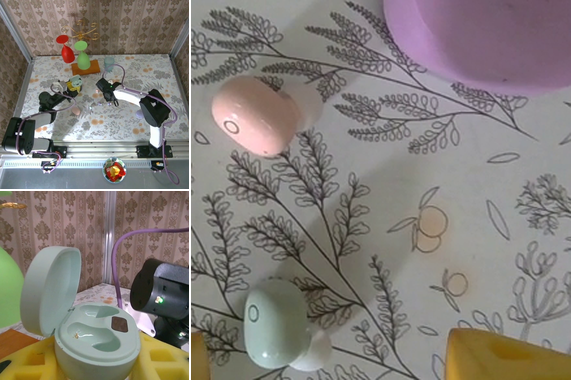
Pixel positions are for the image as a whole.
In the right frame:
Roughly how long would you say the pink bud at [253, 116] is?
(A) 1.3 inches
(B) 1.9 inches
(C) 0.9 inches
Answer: (C)
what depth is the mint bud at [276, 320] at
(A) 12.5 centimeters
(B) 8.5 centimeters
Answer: (A)
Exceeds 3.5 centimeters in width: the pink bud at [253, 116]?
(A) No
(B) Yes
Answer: (A)
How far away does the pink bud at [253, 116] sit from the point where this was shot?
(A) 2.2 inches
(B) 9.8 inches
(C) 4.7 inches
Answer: (C)
